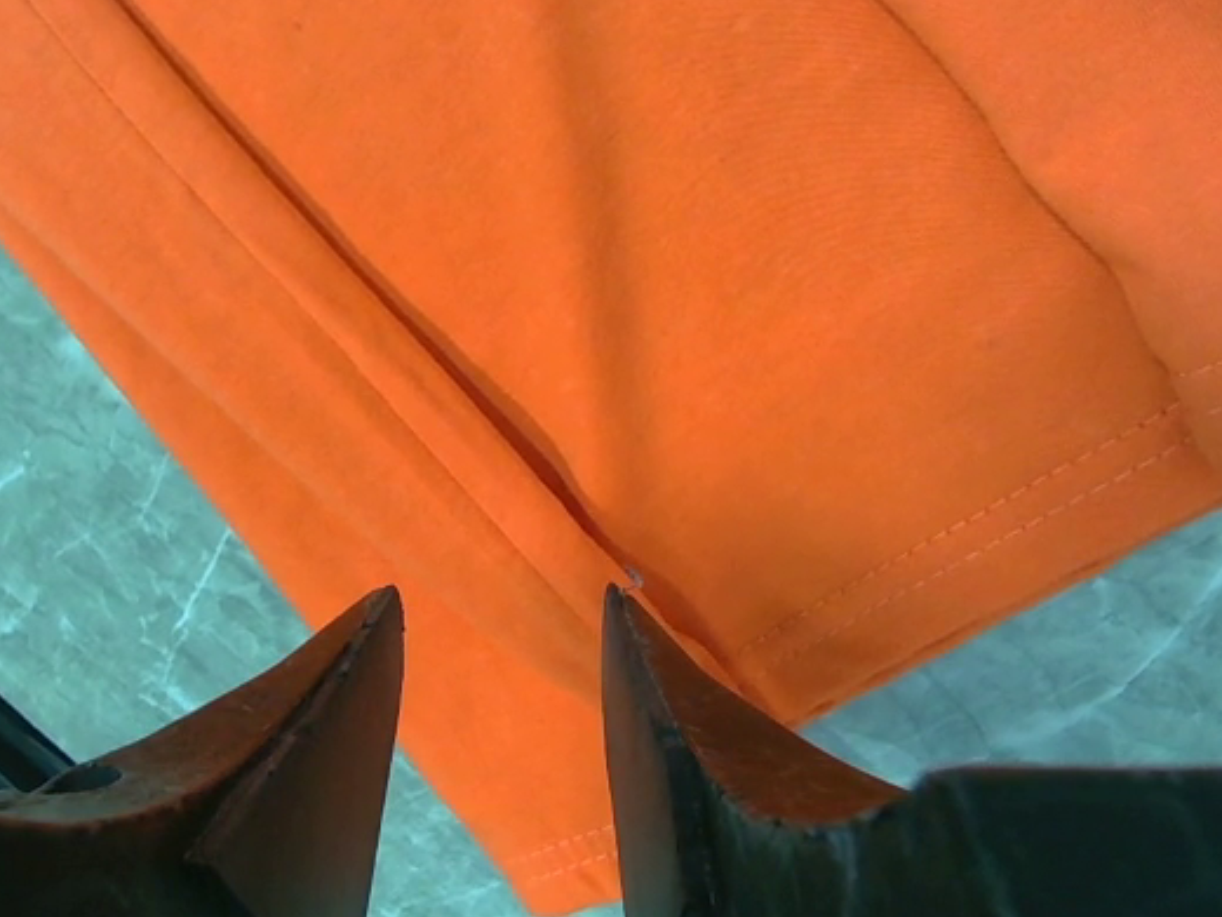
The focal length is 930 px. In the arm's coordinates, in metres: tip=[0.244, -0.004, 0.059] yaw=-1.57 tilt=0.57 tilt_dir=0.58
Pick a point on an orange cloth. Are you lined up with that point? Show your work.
Orange cloth: at (807, 280)
Going straight down, the gripper lands at: (579, 508)
Offset right in the image ≈ 0.039 m
Offset up in the image ≈ 0.047 m
Image right, in the arm's axes = (cos(yaw), sin(yaw)) = (cos(-1.57), sin(-1.57)) = (0.001, -1.000)
Image up, in the arm's axes = (-sin(yaw), cos(yaw)) = (1.000, 0.001)
Move = offset right × image right + offset up × image up = 0.039 × (0.001, -1.000) + 0.047 × (1.000, 0.001) = (0.047, -0.039) m
New position = tip + move = (0.244, -0.004) + (0.047, -0.039) = (0.291, -0.043) m
Distance to move = √(0.047² + (-0.039)²) = 0.061 m
Lined up (within 0.02 m)? 0.061 ≥ 0.02, so no
